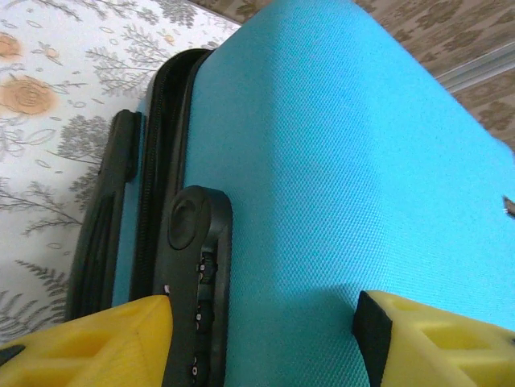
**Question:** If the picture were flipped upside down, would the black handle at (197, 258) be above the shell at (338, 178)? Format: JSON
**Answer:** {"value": "yes"}

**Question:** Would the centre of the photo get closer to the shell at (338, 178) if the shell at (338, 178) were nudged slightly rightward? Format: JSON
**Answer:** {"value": "no"}

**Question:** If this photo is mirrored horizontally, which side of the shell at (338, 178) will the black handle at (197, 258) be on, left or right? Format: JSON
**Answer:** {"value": "right"}

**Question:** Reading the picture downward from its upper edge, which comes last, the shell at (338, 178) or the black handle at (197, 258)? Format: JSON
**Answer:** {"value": "the black handle"}

